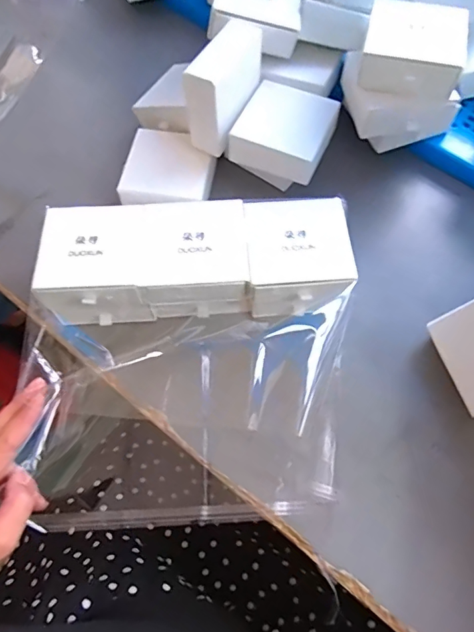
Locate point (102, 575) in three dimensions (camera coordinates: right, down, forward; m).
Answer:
(-0.124, 0.240, 0.428)

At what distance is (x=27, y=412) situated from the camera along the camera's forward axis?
33.3cm

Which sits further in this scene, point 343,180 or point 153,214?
point 343,180

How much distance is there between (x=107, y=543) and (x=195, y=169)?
0.41 m

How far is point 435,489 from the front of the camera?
0.39 meters

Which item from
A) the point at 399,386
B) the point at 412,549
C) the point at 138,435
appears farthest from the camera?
the point at 138,435

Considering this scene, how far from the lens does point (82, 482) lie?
0.59 metres

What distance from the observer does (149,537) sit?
0.55 m

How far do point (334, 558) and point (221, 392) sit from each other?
6.81 inches

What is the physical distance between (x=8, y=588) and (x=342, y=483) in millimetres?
377

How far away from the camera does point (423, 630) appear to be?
0.35m

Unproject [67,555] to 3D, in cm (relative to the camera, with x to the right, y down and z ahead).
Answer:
(-17.4, 24.6, 47.4)

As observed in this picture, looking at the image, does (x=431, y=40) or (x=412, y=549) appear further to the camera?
(x=431, y=40)

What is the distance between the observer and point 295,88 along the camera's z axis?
1.661 ft

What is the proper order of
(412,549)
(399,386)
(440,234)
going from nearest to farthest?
1. (412,549)
2. (399,386)
3. (440,234)

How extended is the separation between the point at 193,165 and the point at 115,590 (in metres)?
0.42

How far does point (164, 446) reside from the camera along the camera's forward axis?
0.64 metres

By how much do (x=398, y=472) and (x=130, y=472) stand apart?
0.34m

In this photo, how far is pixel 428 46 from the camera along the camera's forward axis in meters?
0.44

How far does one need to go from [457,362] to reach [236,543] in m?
0.33

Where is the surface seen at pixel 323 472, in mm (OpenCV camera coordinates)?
(73, 132, 391)

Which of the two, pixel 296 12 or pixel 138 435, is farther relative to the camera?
pixel 138 435

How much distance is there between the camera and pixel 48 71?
2.059 ft
